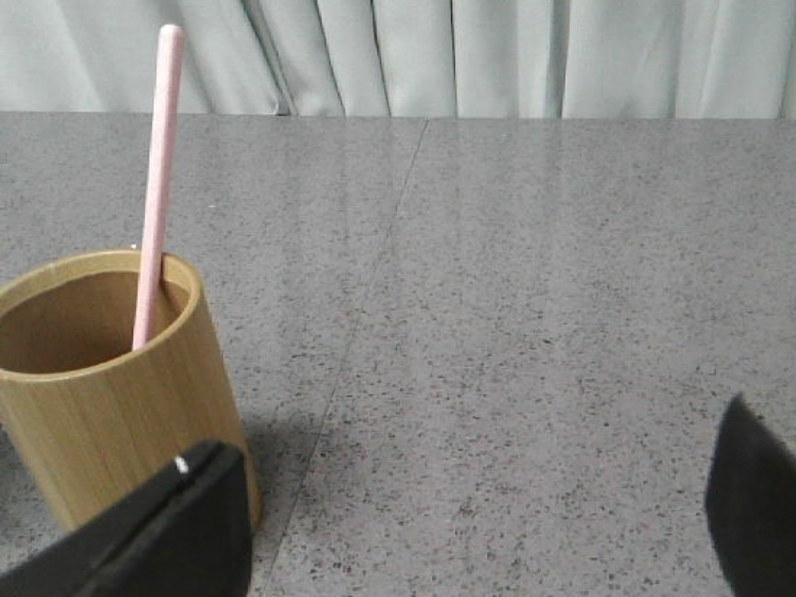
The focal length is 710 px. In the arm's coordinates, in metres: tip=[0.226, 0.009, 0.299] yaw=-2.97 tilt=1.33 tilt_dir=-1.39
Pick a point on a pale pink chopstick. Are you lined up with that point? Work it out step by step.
Pale pink chopstick: pixel (171, 35)
Where the gripper would land, going straight down: below the image
Error right in the image ≈ -0.110 m
Error up in the image ≈ 0.198 m
Image right, in the arm's axes = (cos(yaw), sin(yaw)) = (cos(-2.97), sin(-2.97)) = (-0.985, -0.171)
Image up, in the arm's axes = (-sin(yaw), cos(yaw)) = (0.171, -0.985)
Move = error right * image right + error up * image up = -0.110 * (-0.985, -0.171) + 0.198 * (0.171, -0.985) = (0.142, -0.176) m
New position = tip + move = (0.226, 0.009) + (0.142, -0.176) = (0.368, -0.167) m
Length of the move = sqrt(0.142^2 + (-0.176)^2) = 0.226 m
Lined up (within 0.02 m)? 0.226 >= 0.02, so no
